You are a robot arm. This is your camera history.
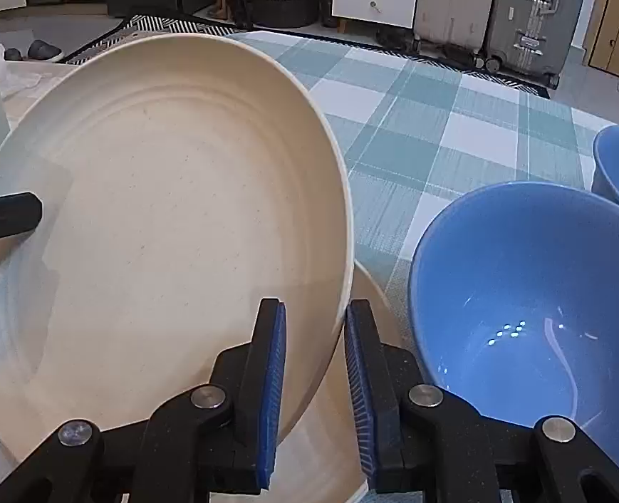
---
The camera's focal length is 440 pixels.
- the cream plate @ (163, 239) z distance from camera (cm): 16.5
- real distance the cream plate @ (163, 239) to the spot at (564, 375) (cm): 25.0
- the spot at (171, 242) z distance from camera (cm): 16.5
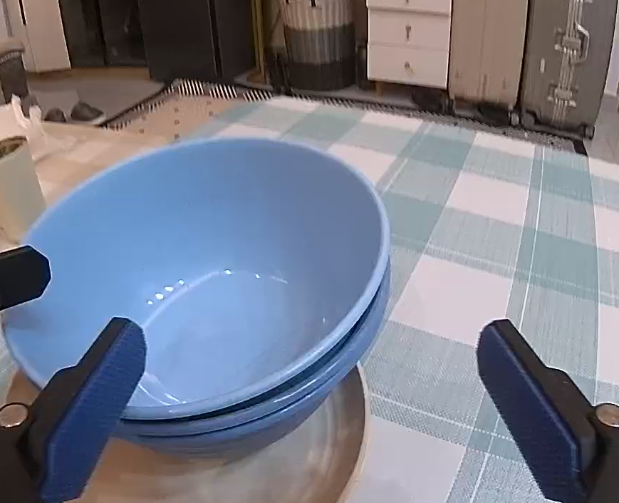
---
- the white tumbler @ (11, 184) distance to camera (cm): 49.5
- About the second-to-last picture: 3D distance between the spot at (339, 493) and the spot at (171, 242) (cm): 14.2
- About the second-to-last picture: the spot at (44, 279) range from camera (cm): 16.8
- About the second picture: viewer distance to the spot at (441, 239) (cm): 40.4
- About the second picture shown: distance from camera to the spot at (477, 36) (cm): 166.4
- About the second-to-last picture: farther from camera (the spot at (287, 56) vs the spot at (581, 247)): spot at (287, 56)
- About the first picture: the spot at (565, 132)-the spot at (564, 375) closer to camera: spot at (564, 375)
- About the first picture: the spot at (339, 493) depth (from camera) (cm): 19.0
